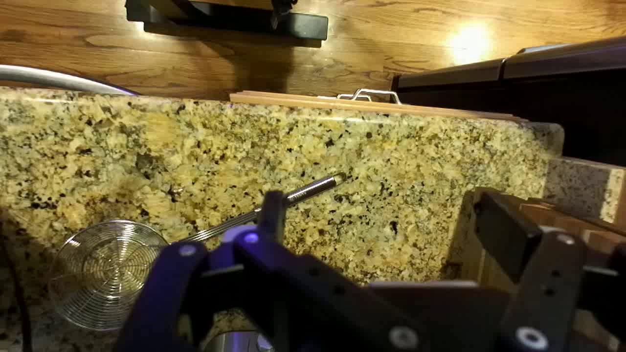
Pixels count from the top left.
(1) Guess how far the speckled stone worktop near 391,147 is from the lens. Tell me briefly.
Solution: The z-distance from the camera to the speckled stone worktop near 391,147 is 51.4 cm.
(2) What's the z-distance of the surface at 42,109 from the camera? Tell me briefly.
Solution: The distance between the lens and the surface at 42,109 is 44.6 cm.
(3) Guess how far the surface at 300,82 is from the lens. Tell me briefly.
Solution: The surface at 300,82 has a depth from the camera of 139.9 cm.
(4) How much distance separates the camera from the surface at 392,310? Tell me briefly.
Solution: The surface at 392,310 has a depth from the camera of 7.6 cm.
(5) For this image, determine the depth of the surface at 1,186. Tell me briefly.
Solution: Relative to the camera, the surface at 1,186 sits at a depth of 45.7 cm.
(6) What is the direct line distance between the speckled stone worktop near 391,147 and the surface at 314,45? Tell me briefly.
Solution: distance from the speckled stone worktop near 391,147 to the surface at 314,45 is roughly 98.5 cm
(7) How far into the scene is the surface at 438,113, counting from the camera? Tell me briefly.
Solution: The surface at 438,113 appears at a camera distance of 52.9 cm.
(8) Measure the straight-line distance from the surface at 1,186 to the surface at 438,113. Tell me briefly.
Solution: From the surface at 1,186 to the surface at 438,113 it is 59.5 cm.
